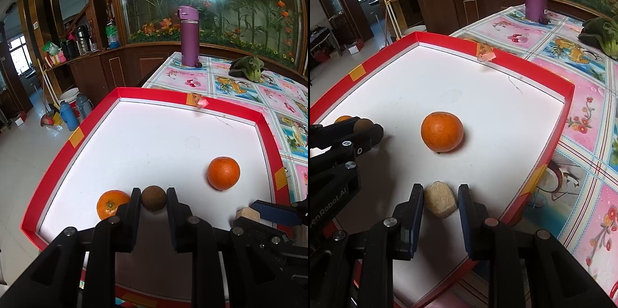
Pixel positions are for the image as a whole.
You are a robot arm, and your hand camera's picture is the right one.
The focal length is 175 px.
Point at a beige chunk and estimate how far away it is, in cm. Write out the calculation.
Pixel: (440, 203)
Edge pixels: (430, 184), (449, 215)
Apparent size = √((449 - 430)² + (215 - 184)²) = 36 px
True size ≈ 2.5 cm
Depth = focal length × true size / apparent size = 175 × 2.5 / 36 = 12.2 cm
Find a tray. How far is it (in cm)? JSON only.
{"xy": [566, 111], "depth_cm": 12.4}
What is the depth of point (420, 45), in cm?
26.2
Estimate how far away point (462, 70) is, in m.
0.205
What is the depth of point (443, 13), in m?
1.136
